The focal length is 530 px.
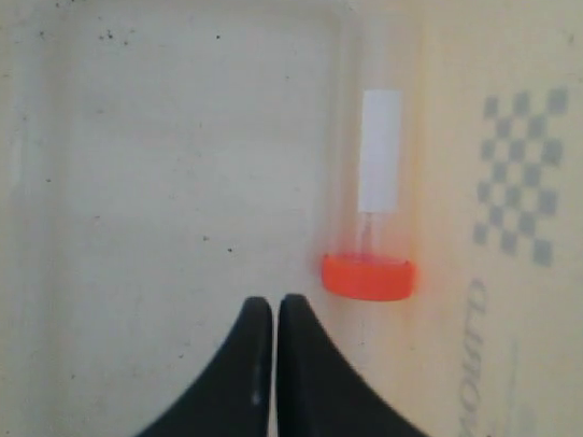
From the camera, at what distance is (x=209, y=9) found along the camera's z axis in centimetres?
18.9

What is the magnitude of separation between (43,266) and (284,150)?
0.320ft

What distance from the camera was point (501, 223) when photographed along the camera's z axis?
153 millimetres

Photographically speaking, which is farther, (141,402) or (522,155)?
(141,402)

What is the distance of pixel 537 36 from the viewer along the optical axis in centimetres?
13.7

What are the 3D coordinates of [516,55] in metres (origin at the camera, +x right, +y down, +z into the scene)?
(0.061, -0.045, 0.145)

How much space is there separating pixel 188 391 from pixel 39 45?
0.148 meters

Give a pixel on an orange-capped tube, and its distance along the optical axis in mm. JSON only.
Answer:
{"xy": [372, 217], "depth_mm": 203}

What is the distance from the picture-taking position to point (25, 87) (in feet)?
0.589

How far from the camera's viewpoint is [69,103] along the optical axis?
0.605ft

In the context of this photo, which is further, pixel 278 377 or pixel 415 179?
pixel 415 179

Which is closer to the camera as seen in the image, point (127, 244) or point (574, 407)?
point (574, 407)

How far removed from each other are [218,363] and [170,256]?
0.118m

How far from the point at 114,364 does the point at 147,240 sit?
4.9 centimetres

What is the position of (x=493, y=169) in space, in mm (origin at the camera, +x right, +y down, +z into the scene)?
(59, -14, 157)

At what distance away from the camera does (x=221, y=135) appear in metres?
0.196

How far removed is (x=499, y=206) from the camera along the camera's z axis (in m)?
0.154

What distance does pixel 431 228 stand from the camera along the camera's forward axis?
189 millimetres
